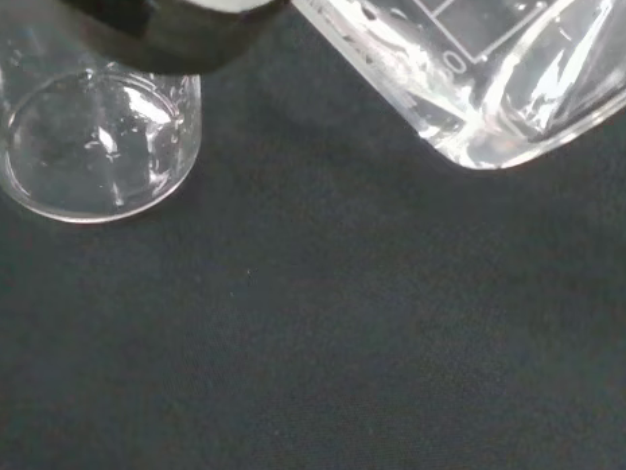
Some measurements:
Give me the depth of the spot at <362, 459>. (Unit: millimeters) 221 mm.
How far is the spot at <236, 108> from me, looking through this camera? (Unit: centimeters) 27.3 cm.
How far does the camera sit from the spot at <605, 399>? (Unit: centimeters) 23.6 cm.
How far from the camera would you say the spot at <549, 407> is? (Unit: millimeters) 233 mm.
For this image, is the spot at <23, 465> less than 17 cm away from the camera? No.
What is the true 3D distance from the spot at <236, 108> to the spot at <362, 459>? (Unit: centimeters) 12.1 cm.
